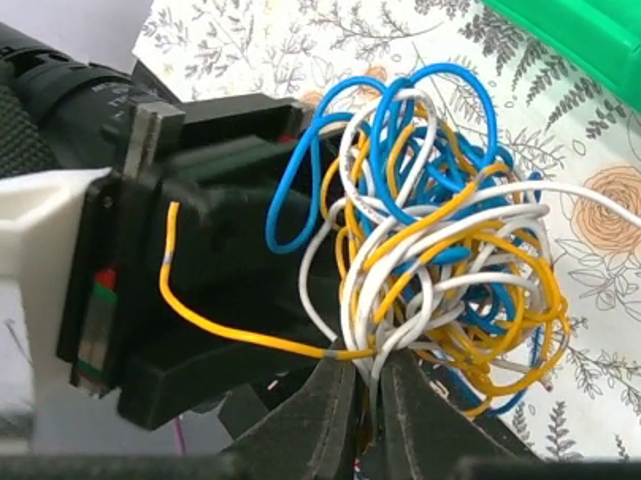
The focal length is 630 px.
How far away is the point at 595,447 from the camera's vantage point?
262 millimetres

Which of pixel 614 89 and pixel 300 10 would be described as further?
pixel 300 10

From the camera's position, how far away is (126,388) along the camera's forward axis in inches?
6.22

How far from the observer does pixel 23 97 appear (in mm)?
178

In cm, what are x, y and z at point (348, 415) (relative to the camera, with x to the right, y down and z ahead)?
(0.4, 2.7, 9.5)

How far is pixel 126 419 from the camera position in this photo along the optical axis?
161 millimetres

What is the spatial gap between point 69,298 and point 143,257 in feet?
0.066

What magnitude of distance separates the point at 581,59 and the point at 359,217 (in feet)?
0.535

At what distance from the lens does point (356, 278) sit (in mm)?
137

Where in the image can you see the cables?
(424, 235)

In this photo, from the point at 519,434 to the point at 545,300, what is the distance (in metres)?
0.161

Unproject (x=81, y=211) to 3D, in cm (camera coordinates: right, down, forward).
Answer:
(-5.2, -0.6, 14.2)

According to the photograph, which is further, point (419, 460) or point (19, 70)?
point (19, 70)

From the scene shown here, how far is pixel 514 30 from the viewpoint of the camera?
0.321m

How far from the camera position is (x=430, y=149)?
0.146 m

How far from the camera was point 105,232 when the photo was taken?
0.147 metres

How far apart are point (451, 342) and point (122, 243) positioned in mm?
80

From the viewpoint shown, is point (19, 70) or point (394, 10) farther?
point (394, 10)
